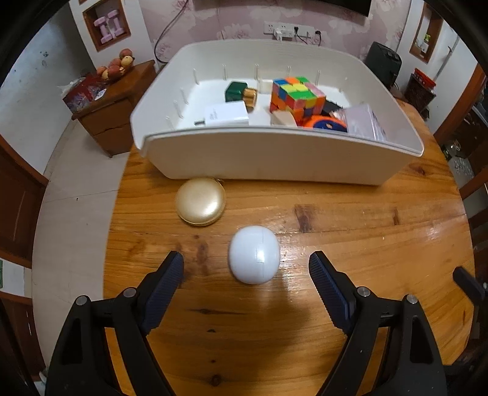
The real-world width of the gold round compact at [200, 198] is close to 2.0 inches.
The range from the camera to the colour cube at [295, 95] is 7.6 inches.
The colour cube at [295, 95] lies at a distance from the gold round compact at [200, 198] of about 6.5 inches.
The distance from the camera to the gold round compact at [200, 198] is 7.2 inches.
